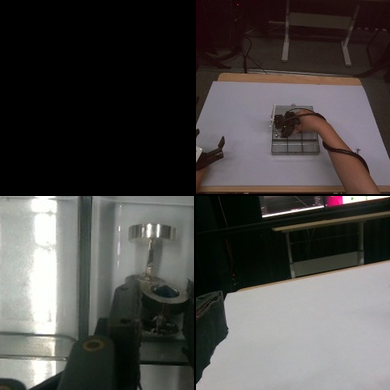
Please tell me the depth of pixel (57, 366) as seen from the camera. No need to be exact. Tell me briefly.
5 inches, roughly.
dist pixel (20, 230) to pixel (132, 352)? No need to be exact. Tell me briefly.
Roughly 3 inches.
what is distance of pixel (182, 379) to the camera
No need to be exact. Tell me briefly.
Roughly 5 inches from the viewpoint.
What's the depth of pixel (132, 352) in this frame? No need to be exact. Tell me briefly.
Approximately 3 inches.
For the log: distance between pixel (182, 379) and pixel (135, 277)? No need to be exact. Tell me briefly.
~2 inches
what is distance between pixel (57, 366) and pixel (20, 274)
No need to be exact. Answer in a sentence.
It's about 2 inches.
